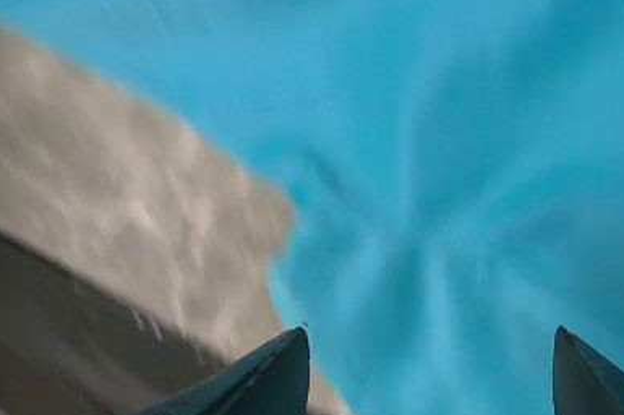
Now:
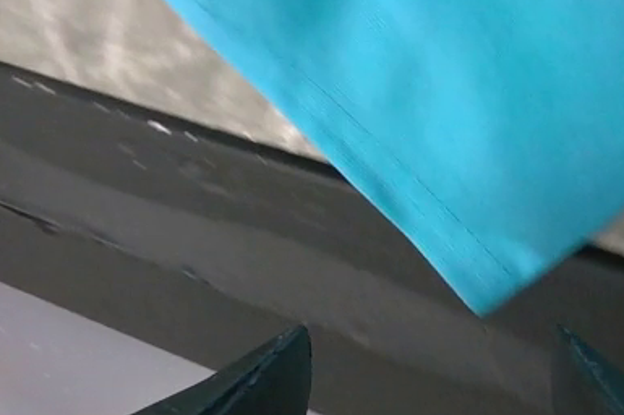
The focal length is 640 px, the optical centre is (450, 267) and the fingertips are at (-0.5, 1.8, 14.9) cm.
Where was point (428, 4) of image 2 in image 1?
[469, 376]
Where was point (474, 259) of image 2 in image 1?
out of view
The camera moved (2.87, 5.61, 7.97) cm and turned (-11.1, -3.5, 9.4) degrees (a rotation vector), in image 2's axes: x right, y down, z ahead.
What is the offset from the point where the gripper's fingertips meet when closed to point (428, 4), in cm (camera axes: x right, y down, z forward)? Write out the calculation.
In image 1: (469, 376)
Lens distortion: small
Corrected for the turn = (469, 376) rotated by (11.1, 3.5, -9.4) degrees = (515, 244)
Disparity in y = 244 - 4 = 240 px
Pixels from centre = 244 - 267 = -23 px
Depth = (focal length * move down - pixels from centre * move ahead) / disparity = (640 * 5.61 - (-23) * 7.97) / 240 = (3590.4 - (-183.31)) / 240 = 3773.71 / 240 = 15.7 cm
Right of the camera = (x - centre x) * depth / focal length = (428 - 450) * 15.7 / 640 = -0.5 cm
Down from the camera = (y - centre y) * depth / focal length = (4 - 267) * 15.7 / 640 = -6.5 cm
Offset = (right, down, depth) - fingertips = (-0.5, -6.5, 15.7) - (-0.5, 1.8, 14.9) = (0.0, -8.3, 0.8) cm
Between the fingers? no
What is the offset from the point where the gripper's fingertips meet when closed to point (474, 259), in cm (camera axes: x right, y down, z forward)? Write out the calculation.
In image 1: out of view, so can't triangulate
Depth: about 18.8 cm
Right of the camera = (x - centre x) * depth / focal length = (474 - 450) * 18.8 / 640 = 0.7 cm
Down from the camera = (y - centre y) * depth / focal length = (259 - 267) * 18.8 / 640 = -0.2 cm
Offset = (right, down, depth) - fingertips = (0.7, -0.2, 18.8) - (-0.5, 1.8, 14.9) = (1.2, -2.0, 3.9) cm
Between the fingers? no
